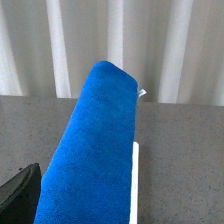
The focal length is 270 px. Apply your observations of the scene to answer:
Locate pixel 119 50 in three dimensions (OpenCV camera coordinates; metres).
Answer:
(0.019, -0.149, 0.658)

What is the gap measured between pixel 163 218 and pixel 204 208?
0.072 m

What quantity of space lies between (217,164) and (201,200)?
0.349ft

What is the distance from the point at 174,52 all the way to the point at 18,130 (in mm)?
403

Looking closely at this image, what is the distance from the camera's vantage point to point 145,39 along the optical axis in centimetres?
65.3

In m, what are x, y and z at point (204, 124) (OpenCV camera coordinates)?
(0.224, 0.029, 0.641)

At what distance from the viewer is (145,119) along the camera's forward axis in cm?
65.3

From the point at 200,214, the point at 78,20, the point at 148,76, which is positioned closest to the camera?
the point at 200,214

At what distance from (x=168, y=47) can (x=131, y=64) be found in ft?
0.324

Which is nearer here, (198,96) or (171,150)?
(171,150)

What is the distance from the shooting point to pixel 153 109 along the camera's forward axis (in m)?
0.702

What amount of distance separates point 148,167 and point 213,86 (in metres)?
0.342

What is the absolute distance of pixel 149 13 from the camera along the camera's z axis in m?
0.622

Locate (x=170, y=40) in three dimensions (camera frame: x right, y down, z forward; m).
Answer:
(0.138, -0.168, 0.638)

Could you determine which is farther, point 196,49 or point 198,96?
point 198,96

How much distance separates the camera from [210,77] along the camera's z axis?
70.5 cm

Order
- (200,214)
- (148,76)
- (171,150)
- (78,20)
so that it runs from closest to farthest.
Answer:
(200,214) → (171,150) → (78,20) → (148,76)

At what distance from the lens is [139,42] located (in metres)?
0.651

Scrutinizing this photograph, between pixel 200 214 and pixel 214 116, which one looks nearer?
pixel 200 214

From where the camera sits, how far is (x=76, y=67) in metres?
0.693

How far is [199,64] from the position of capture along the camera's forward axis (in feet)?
2.208

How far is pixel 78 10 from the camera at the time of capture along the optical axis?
623 millimetres

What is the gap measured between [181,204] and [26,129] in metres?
0.369
